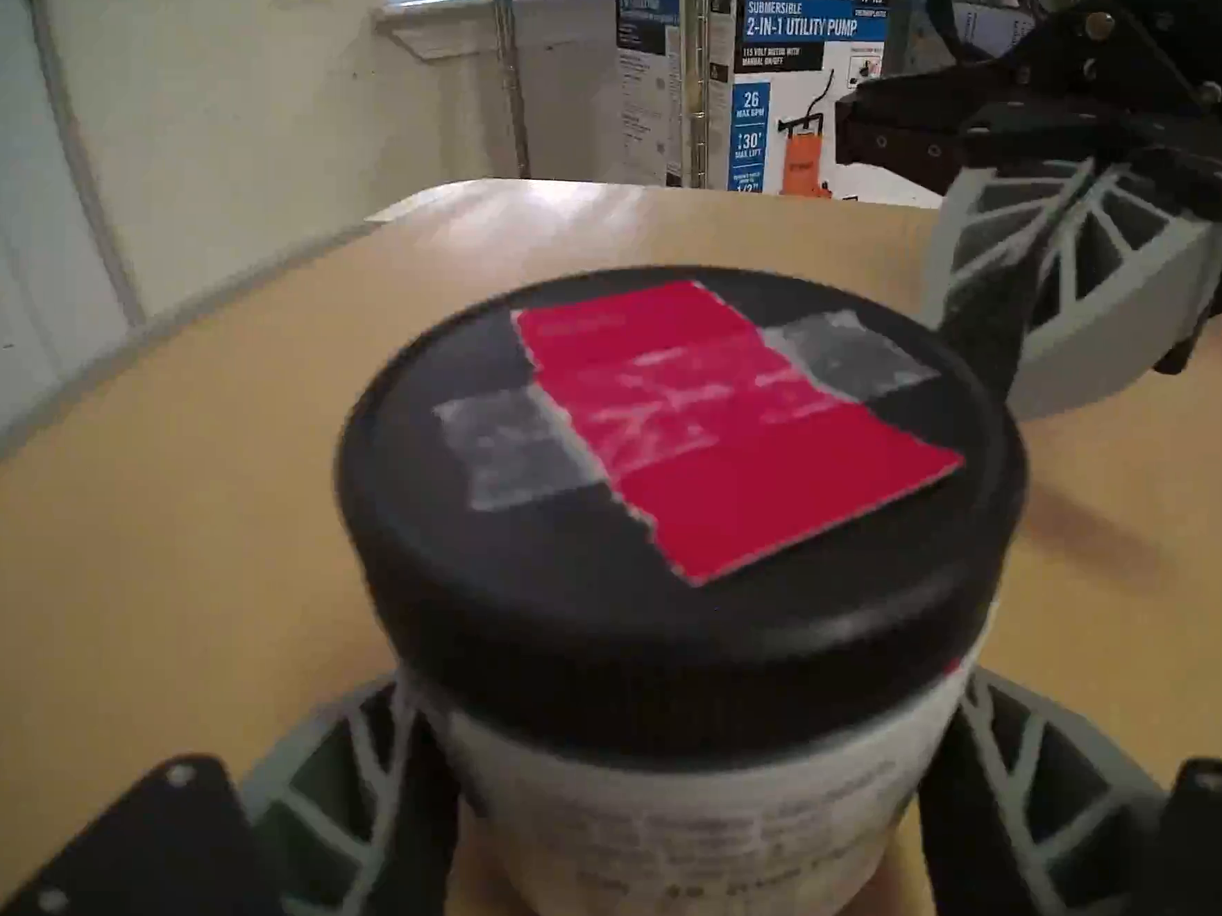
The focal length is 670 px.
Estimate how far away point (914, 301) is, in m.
0.292
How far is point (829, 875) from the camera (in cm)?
8.1
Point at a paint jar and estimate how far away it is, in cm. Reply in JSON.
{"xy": [693, 766], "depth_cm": 5.9}
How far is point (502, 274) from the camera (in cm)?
30.9
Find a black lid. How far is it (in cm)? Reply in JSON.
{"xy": [545, 613], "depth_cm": 5.1}
